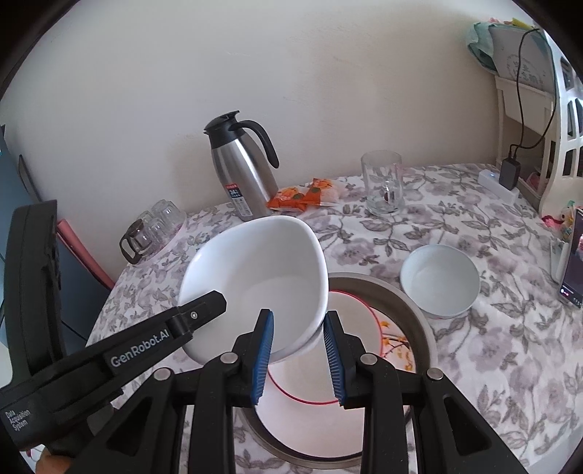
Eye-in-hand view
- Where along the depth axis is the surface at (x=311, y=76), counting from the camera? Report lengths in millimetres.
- about 428 millimetres
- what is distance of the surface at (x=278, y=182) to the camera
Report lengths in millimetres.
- about 662 millimetres
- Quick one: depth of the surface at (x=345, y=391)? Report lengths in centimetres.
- about 6.5 centimetres
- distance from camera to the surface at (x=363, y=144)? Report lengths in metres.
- about 0.543 metres
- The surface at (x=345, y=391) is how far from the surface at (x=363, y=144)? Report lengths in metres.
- about 0.620 metres
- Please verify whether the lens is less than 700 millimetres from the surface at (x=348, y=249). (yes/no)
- yes
